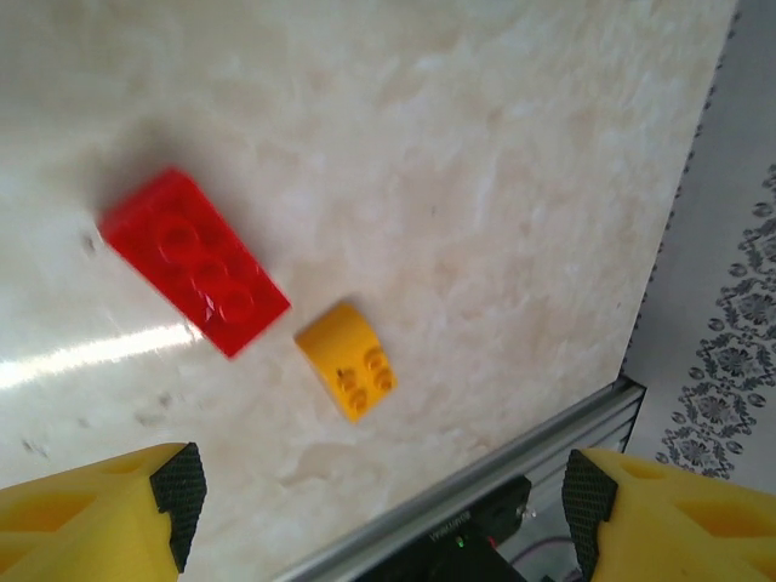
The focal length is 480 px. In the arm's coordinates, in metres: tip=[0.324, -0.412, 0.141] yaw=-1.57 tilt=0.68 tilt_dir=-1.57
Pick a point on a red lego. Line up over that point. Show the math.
Red lego: at (194, 261)
Where the gripper would land: (202, 294)
Gap right in the picture ≈ -0.001 m
Gap up in the picture ≈ 0.012 m
Picture right, in the arm's axes = (cos(yaw), sin(yaw)) = (cos(-1.57), sin(-1.57)) = (0.001, -1.000)
Picture up, in the arm's axes = (-sin(yaw), cos(yaw)) = (1.000, 0.001)
Move = gap right × picture right + gap up × picture up = -0.001 × (0.001, -1.000) + 0.012 × (1.000, 0.001) = (0.012, 0.001) m
Goal = tip + move = (0.324, -0.412) + (0.012, 0.001) = (0.336, -0.411) m
Length of the move = √(0.012² + 0.001²) = 0.012 m
Lined up before moving (within 0.02 m)? 0.012 < 0.02, so yes
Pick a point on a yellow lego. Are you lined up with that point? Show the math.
Yellow lego: at (347, 359)
Where the gripper would land: (202, 294)
Gap right in the picture ≈ 0.060 m
Gap up in the picture ≈ -0.053 m
Picture right, in the arm's axes = (cos(yaw), sin(yaw)) = (cos(-1.57), sin(-1.57)) = (0.001, -1.000)
Picture up, in the arm's axes = (-sin(yaw), cos(yaw)) = (1.000, 0.001)
Move = gap right × picture right + gap up × picture up = 0.060 × (0.001, -1.000) + (-0.053) × (1.000, 0.001) = (-0.053, -0.060) m
Goal = tip + move = (0.324, -0.412) + (-0.053, -0.060) = (0.271, -0.472) m
Length of the move = √((-0.053)² + (-0.060)²) = 0.080 m
Lined up (within 0.02 m)? 0.080 ≥ 0.02, so no
